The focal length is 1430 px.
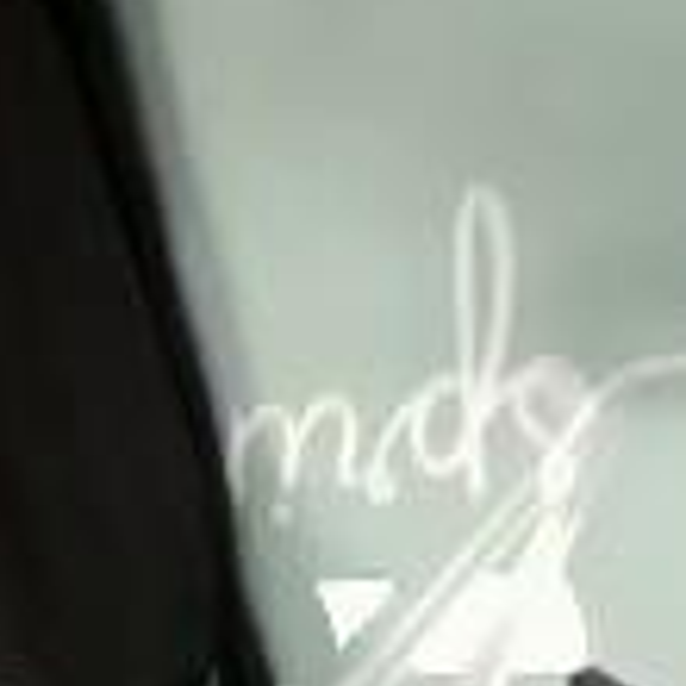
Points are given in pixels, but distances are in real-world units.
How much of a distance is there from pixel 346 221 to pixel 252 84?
23mm

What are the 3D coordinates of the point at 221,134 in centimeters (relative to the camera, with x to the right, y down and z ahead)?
(-1.7, -3.0, 20.9)

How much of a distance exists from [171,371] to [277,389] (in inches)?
0.80

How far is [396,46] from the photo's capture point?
187mm

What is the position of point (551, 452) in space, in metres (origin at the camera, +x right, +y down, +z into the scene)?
(0.030, 0.016, 0.205)

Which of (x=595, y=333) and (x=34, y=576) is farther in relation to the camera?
(x=34, y=576)

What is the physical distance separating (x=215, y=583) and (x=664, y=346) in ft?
0.339

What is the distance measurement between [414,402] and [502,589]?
0.034m

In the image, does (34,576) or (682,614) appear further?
(34,576)

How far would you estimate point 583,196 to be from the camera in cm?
18.4

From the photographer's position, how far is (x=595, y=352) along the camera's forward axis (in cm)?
19.4

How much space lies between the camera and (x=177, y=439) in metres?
0.243

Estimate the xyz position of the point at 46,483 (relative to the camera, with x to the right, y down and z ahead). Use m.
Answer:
(-0.055, 0.026, 0.266)

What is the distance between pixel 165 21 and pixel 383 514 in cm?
8.2

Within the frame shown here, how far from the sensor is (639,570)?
20.7 centimetres

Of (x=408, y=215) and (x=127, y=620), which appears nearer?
(x=408, y=215)

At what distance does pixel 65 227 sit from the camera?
233 millimetres

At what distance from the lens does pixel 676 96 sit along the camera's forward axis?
0.172m

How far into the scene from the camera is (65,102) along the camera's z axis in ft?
0.722

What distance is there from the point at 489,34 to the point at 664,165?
0.089 ft

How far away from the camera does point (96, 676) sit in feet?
0.945
